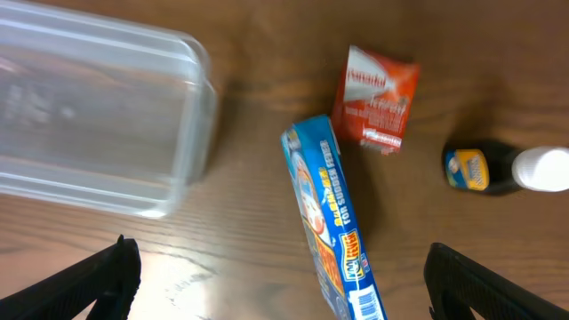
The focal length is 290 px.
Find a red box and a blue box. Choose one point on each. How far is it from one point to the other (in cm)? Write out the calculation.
Red box: pixel (378, 98), depth ≈ 26.7 cm
Blue box: pixel (331, 221), depth ≈ 19.8 cm
Offset across the image ≈ 11.4 cm
Depth offset = 26.7 − 19.8 = 6.9 cm
Straight-line distance = √(offset across the image² + depth offset²) = √(11.4² + 6.9²) = 13.3 cm
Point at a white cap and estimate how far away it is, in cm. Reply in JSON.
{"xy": [543, 169], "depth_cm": 19.4}
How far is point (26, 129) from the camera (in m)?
0.29
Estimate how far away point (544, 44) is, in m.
0.31
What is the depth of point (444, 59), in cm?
30.5
